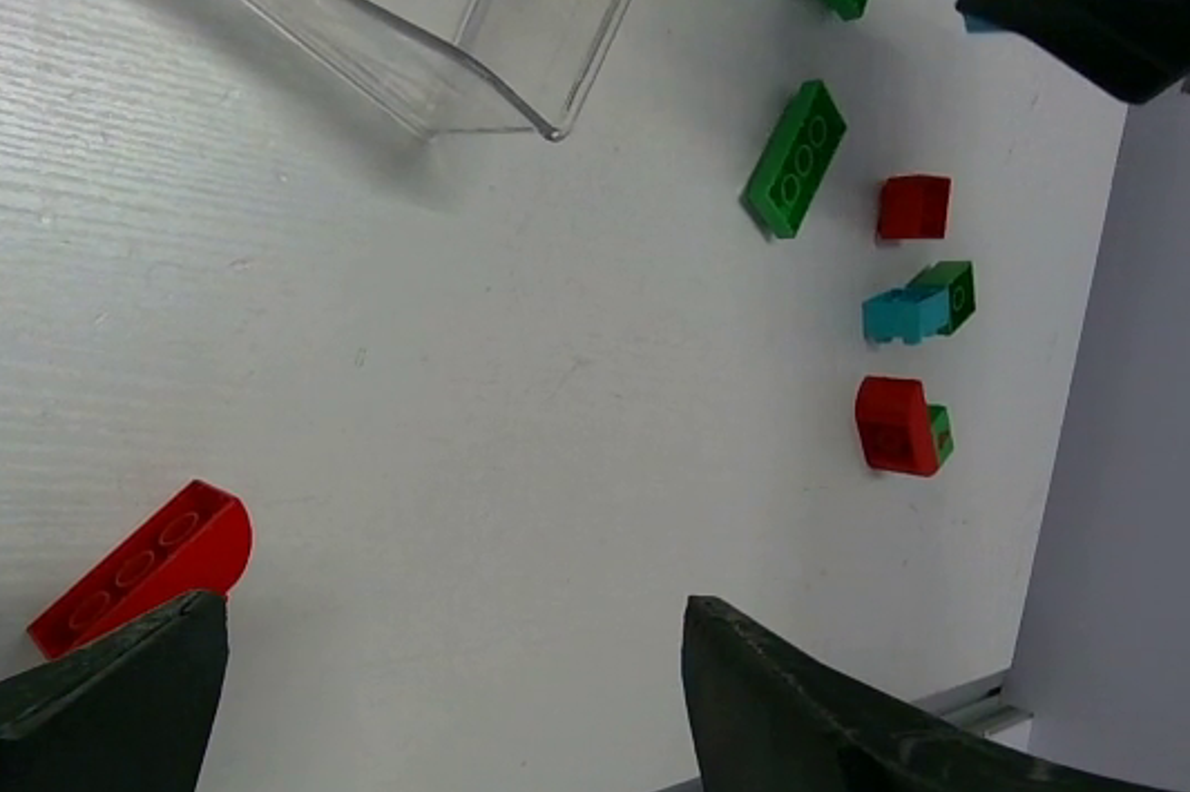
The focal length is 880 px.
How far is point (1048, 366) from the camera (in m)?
0.653
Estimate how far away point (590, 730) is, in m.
0.402
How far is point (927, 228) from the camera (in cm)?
45.6
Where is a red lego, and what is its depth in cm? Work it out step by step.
Pixel: (912, 199)
Edge pixels: (880, 208), (947, 208)
Size in the image = 947 - 880 = 67 px
Physical size: about 3.6 cm
Distance from the camera = focal length * physical size / size in the image = 880 * 3.6 / 67 = 47.3 cm
